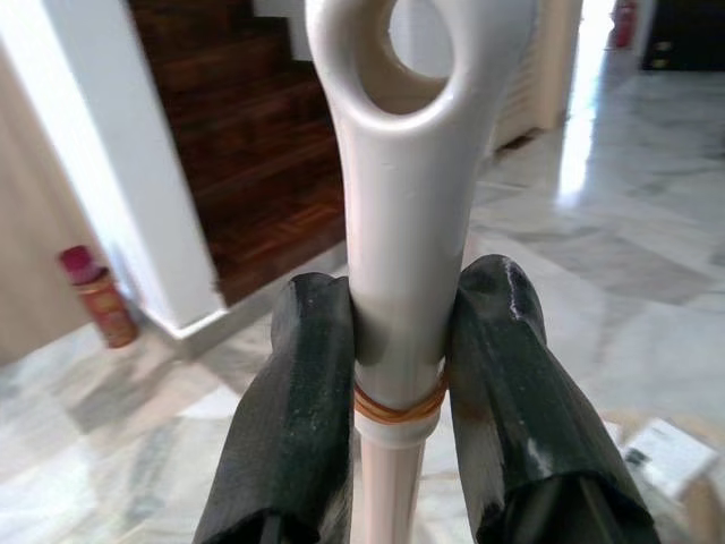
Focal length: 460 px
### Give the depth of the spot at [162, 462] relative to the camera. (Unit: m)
1.046 m

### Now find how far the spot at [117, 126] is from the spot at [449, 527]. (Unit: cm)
104.8 cm

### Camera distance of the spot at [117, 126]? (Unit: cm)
98.9 cm

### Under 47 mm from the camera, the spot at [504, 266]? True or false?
false

